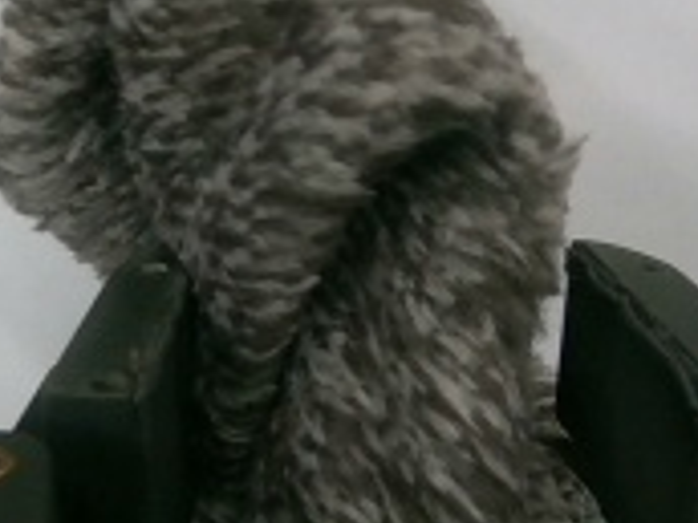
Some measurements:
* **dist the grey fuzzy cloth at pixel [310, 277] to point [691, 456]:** 0.037 m
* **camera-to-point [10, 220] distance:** 0.173 m
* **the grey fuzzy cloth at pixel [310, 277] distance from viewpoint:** 0.087 m
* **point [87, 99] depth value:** 0.111 m
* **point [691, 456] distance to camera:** 0.073 m
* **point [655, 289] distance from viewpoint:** 0.087 m
